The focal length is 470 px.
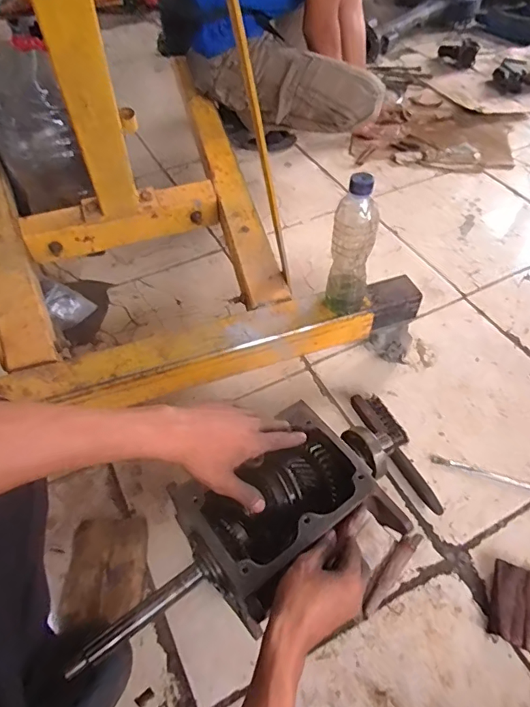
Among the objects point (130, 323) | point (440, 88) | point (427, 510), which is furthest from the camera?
point (440, 88)

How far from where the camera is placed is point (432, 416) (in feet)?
2.761

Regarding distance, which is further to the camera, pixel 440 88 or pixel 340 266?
pixel 440 88

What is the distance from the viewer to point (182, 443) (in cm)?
42.3

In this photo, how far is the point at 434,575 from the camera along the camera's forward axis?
2.248ft

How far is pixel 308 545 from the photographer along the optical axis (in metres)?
0.501

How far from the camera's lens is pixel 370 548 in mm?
566

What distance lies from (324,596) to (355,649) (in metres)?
0.252

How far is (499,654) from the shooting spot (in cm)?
62.2

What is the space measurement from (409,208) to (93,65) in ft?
2.738

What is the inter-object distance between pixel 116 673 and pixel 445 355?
75.1 centimetres

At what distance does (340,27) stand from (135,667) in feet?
4.739

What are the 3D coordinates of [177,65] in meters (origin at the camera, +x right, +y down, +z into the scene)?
(-0.252, -0.832, 1.355)

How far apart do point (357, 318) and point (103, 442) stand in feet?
1.673

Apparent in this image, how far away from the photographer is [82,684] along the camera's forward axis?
1.788 ft

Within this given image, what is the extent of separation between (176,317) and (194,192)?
268mm

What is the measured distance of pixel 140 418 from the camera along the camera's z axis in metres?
0.412

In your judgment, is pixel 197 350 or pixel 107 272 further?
pixel 107 272

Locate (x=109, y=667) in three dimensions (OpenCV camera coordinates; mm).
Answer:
(-187, 376, 563)

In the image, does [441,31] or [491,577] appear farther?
[441,31]

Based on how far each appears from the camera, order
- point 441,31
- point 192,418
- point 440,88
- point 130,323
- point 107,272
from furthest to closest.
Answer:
point 441,31
point 440,88
point 107,272
point 130,323
point 192,418

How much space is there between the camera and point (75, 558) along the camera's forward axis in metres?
0.682

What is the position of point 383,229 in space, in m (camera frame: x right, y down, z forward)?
(0.296, -0.310, 1.177)
